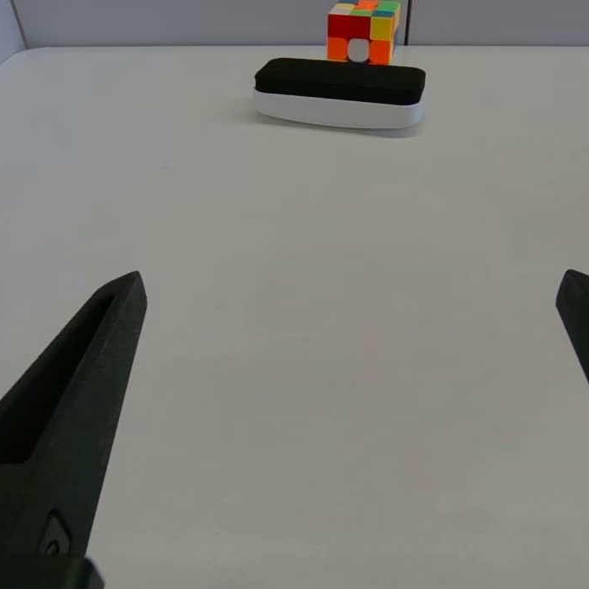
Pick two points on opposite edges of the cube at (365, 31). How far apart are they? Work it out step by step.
Real span ≈ 5.8 cm
Opposite edges: (327, 30), (395, 32)
Span in pixels = √((395 − 327)² + (32 − 30)²) = 68 px
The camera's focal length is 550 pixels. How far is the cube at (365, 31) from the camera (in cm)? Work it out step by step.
Depth = focal length × real span / span in pixels = 550 × 5.8 / 68 = 46.9 cm
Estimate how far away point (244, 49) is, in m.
0.571
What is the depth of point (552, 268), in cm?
28.4
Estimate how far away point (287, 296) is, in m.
0.269
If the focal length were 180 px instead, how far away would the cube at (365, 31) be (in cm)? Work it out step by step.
Depth = focal length × real span / span in pixels = 180 × 5.8 / 68 = 15.4 cm
